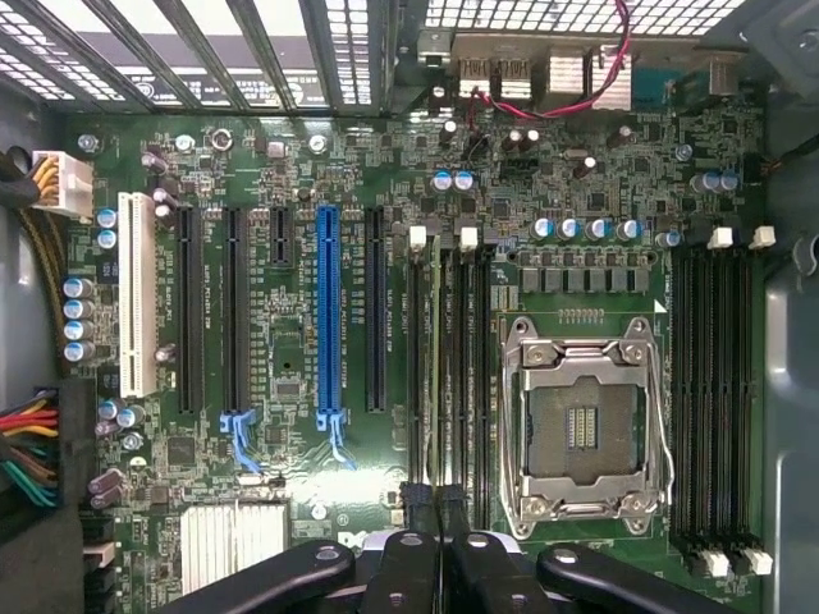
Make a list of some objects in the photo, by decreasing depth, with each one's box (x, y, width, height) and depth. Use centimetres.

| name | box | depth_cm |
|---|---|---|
| black memory slot | [731, 253, 23, 286] | 23.6 |
| black memory slot | [712, 252, 25, 289] | 23.4 |
| black memory slot | [671, 249, 23, 302] | 23.4 |
| black memory slot | [694, 252, 20, 284] | 23.4 |
| silver CPU socket | [499, 317, 174, 222] | 23.3 |
| black memory slot | [472, 249, 19, 281] | 23.0 |
| black memory slot | [449, 255, 23, 232] | 23.0 |
| black memory slot | [435, 248, 18, 236] | 22.9 |
| black memory slot | [407, 261, 17, 223] | 22.9 |
| green motherboard | [65, 104, 700, 510] | 22.8 |
| black memory slot | [365, 207, 21, 206] | 22.5 |
| black memory slot | [223, 209, 27, 204] | 22.0 |
| blue expansion slot | [316, 205, 36, 262] | 22.0 |
| black expansion slot | [270, 206, 24, 63] | 21.9 |
| black memory slot | [175, 209, 28, 205] | 21.7 |
| white expansion slot | [118, 193, 39, 205] | 20.8 |
| white power connector | [32, 151, 61, 68] | 20.2 |
| multicolored cable bundle | [0, 391, 59, 117] | 18.7 |

